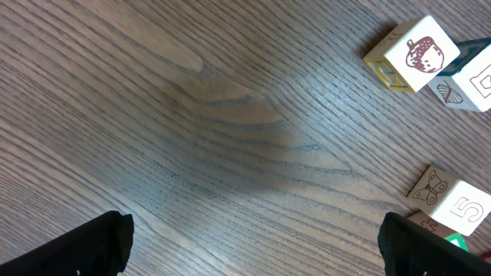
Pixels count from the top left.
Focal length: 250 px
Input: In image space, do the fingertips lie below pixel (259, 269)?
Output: no
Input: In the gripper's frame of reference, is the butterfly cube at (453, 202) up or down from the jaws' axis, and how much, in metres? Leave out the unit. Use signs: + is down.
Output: 0.03
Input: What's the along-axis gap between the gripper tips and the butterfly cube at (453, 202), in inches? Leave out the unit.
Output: 2
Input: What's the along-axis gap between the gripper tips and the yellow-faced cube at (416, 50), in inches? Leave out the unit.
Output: 3
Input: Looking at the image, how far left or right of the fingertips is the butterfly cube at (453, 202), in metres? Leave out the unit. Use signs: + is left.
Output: -0.13
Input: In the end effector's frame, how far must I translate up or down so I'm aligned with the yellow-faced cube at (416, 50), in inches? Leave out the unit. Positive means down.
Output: -2
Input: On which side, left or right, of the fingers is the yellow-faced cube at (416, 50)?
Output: right
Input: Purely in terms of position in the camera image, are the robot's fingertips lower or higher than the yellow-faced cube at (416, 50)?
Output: lower
